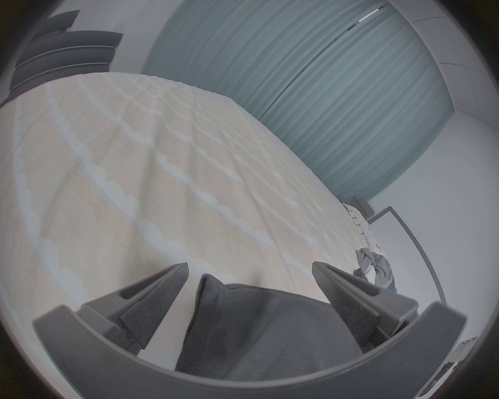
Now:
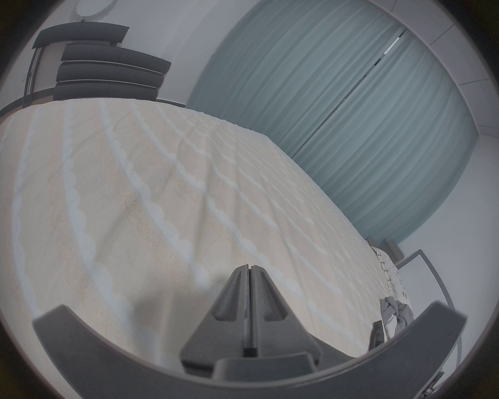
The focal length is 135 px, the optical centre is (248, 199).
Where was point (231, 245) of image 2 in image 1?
[186, 198]
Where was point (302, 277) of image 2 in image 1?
[273, 229]
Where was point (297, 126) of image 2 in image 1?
[263, 87]
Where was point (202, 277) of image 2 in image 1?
[152, 235]
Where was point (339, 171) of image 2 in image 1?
[307, 131]
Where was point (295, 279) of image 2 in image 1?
[265, 230]
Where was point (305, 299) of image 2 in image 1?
[278, 250]
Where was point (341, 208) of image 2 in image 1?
[311, 168]
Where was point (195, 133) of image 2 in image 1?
[145, 94]
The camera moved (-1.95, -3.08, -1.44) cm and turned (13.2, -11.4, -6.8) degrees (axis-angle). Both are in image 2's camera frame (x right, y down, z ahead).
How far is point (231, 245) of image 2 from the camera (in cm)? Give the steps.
In image 1: (186, 198)
Lens distortion: small
With the camera's turn undone = (186, 198) rotated by (-13.2, 11.4, 6.8) degrees = (214, 223)
Parallax in y = 223 − 245 = -22 px
Pixels from centre = 223 − 199 = 24 px
Depth = (focal length × move down − pixels from centre × move ahead) ÷ parallax = (135 × (-3.08) − 24 × (-1.44)) ÷ (-22) = (-415.8 − (-34.56)) ÷ (-22) = -381.24 ÷ (-22) = 17.3 cm
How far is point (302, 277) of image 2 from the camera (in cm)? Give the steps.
In image 1: (273, 229)
Lens distortion: too large to triangulate
Estimated depth ≈ 19.7 cm
